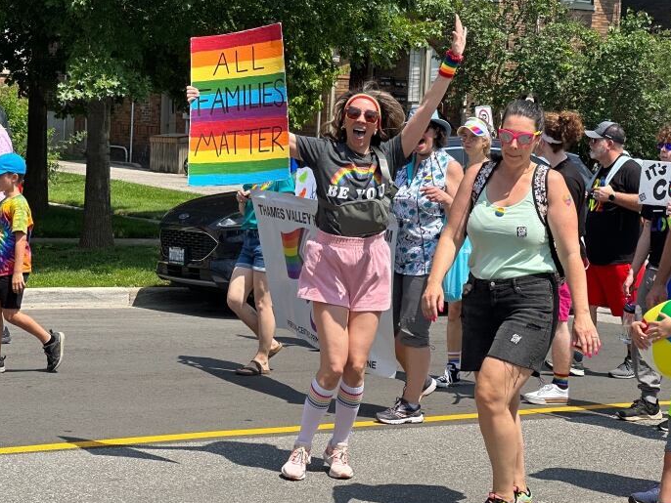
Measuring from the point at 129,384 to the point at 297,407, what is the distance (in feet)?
4.19

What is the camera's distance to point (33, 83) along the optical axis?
1736cm

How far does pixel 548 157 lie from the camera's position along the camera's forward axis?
8223mm

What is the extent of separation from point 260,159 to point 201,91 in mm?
633

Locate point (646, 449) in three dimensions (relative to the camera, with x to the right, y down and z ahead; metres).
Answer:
(1.86, 1.19, 7.00)

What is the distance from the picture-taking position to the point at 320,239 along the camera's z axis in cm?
603

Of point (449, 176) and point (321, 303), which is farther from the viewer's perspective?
point (449, 176)

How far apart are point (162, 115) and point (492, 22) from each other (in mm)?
13398

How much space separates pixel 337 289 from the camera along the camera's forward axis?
19.3 feet

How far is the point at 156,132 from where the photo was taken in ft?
118

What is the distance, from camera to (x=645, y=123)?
85.6 feet

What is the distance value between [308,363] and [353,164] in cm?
370

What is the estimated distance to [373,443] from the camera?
22.4ft

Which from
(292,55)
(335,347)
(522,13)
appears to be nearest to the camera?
(335,347)

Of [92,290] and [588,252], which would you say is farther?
[92,290]

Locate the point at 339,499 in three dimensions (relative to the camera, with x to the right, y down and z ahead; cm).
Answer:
(2, 120, 564)

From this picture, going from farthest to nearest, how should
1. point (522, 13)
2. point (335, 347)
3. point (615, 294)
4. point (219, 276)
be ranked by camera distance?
point (522, 13) > point (219, 276) > point (615, 294) > point (335, 347)

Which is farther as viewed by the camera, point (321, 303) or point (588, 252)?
point (588, 252)

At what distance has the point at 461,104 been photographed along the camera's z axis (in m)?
27.4

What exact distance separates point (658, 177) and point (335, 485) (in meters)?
3.37

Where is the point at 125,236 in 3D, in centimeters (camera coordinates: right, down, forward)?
(-320, -22, 1774)

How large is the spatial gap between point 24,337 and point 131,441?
3721mm

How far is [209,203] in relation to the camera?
12.5 metres
